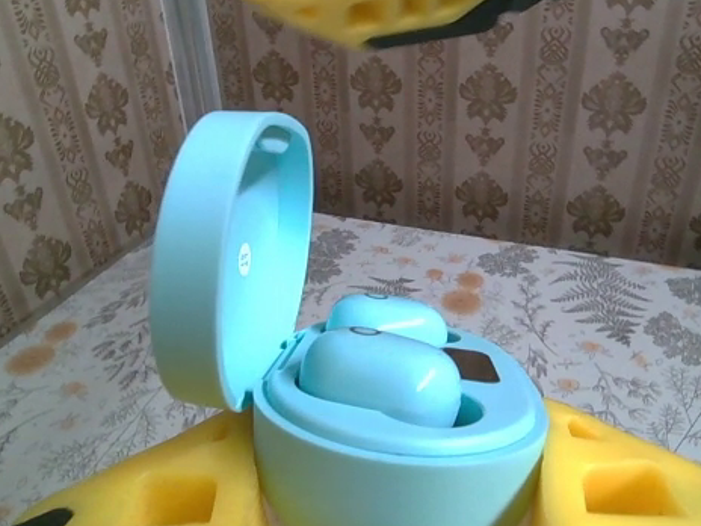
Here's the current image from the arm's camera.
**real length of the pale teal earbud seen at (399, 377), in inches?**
0.8

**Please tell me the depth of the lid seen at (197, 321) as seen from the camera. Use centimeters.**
6.2

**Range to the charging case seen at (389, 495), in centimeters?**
6.1

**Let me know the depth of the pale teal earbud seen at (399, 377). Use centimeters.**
6.6

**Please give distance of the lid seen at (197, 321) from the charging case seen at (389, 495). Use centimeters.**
2.7

